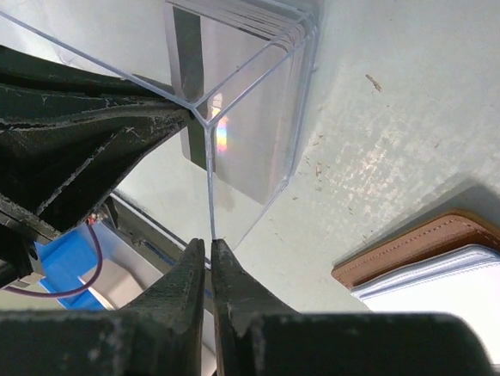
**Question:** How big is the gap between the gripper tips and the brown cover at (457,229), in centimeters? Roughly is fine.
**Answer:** 9 centimeters

